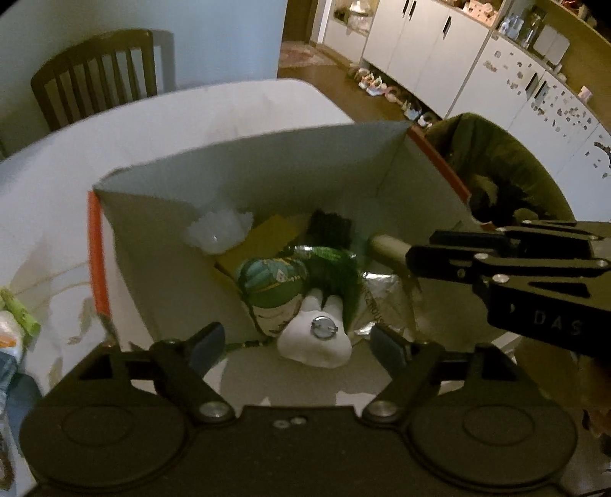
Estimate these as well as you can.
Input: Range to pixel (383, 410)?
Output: 5.9 cm
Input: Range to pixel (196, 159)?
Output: 18.3 cm
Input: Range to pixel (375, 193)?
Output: 31.7 cm
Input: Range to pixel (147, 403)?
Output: 5.6 cm
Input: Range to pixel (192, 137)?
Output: 33.8 cm
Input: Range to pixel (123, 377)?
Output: 6.6 cm
